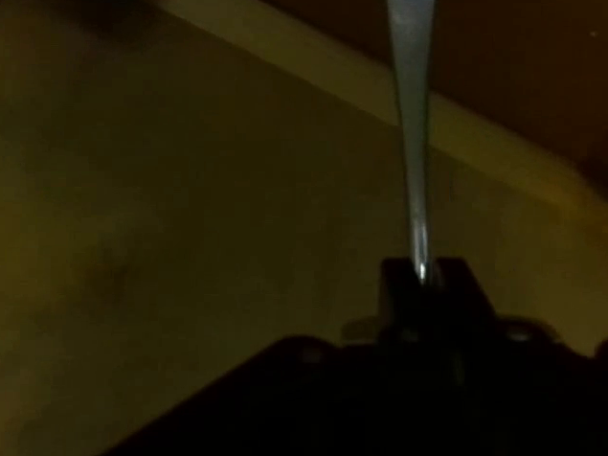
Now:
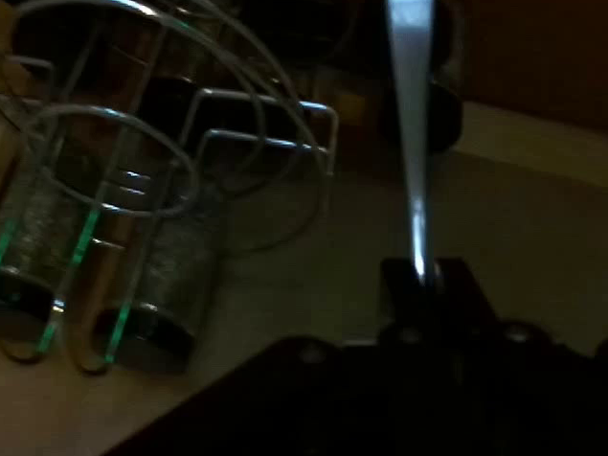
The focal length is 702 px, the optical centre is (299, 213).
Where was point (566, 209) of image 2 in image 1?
[275, 101]
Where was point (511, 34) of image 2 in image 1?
out of view
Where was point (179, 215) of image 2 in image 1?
out of view
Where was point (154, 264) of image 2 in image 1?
out of view
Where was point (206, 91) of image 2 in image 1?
out of view
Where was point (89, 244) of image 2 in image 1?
out of view
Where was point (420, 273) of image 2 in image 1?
on the gripper
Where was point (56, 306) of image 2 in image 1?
out of view
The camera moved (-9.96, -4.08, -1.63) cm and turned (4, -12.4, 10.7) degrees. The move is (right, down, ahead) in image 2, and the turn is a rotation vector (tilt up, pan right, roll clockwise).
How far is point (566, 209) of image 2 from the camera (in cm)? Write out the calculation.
Match in image 1: (275, 101)
Lens distortion: small
Without the rotation = (275, 101) rotated by (-4, 12.4, -10.7) degrees = (411, 142)
Shift in x = 411 - 566 = -155 px
Pixels from centre = 411 - 299 = 112 px
Depth = (focal length · move right - pixels from centre · move ahead) / shift = (702 · (-9.96) - 112 · (-1.63)) / (-155) = (-6991.92 - (-182.56)) / (-155) = -6809.36 / (-155) = 43.9 cm
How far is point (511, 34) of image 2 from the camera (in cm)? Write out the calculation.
Match in image 1: out of view, so can't triangulate
Depth ≈ 42.3 cm
